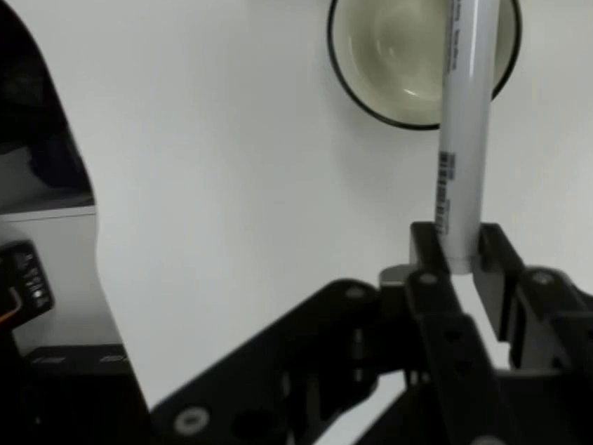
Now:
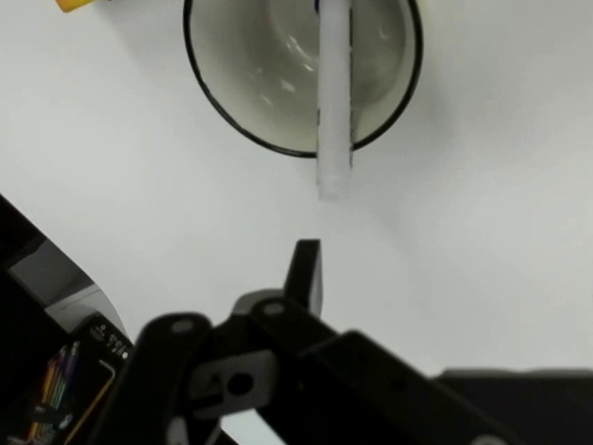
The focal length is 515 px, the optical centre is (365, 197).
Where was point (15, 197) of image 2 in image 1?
[62, 79]
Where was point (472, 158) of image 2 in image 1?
[488, 192]
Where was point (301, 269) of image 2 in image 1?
on the gripper
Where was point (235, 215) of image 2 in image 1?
[263, 170]
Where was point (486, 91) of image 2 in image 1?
[521, 142]
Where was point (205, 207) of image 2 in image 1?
[240, 153]
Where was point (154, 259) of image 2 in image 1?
[164, 185]
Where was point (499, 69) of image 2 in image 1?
[537, 128]
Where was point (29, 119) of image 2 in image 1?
[121, 17]
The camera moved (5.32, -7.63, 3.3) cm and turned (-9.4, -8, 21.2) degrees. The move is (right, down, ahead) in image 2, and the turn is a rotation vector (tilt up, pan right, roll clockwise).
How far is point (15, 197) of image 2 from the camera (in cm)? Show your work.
In image 1: (62, 79)
Lens distortion: small
Without the rotation = (62, 79) rotated by (9.4, 8, -21.2) degrees = (107, 103)
Disparity in y = 103 - 197 = -94 px
Pixels from centre = 103 - 197 = -94 px
Depth = (focal length * move down - pixels from centre * move ahead) / disparity = (515 * (-7.63) - (-94) * 3.3) / (-94) = (-3929.45 - (-310.2)) / (-94) = -3619.25 / (-94) = 38.5 cm
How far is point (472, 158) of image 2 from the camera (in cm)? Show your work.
In image 1: (488, 192)
Lens distortion: small
Without the rotation = (488, 192) rotated by (9.4, 8, -21.2) degrees = (542, 45)
Disparity in y = 45 - 158 = -113 px
Pixels from centre = 45 - 197 = -152 px
Depth = (focal length * move down - pixels from centre * move ahead) / disparity = (515 * (-7.63) - (-152) * 3.3) / (-113) = (-3929.45 - (-501.6)) / (-113) = -3427.85 / (-113) = 30.3 cm
